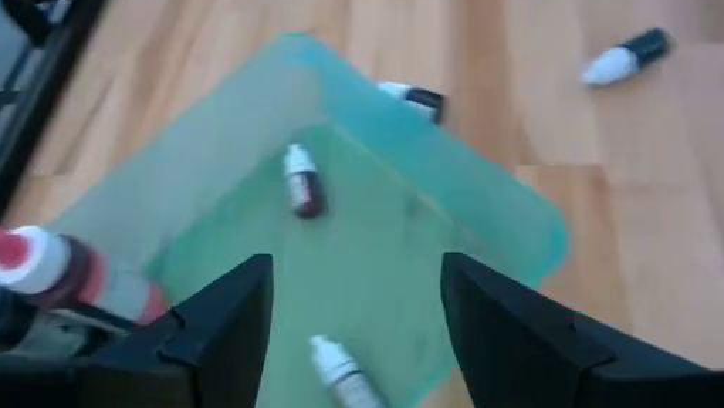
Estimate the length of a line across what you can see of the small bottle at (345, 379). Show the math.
Actual size ≈ 1.9 cm
Endpoints: (328, 390), (360, 370)
Size in pixels = √((360 − 328)² + (390 − 370)²) = 38 px
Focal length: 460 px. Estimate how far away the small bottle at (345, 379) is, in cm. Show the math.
Depth = focal length × actual size / size in pixels = 460 × 1.9 / 38 = 23.0 cm
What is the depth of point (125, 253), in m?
0.289
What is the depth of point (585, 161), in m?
0.252
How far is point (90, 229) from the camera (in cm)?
25.7
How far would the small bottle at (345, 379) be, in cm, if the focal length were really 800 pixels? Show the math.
Depth = focal length × actual size / size in pixels = 800 × 1.9 / 38 = 40.0 cm
